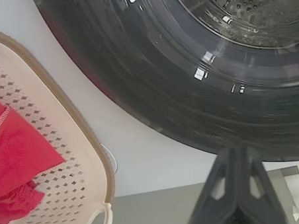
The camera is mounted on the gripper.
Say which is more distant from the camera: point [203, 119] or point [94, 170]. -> point [94, 170]
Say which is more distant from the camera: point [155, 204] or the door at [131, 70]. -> point [155, 204]
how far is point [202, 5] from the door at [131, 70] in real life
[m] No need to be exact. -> 0.12
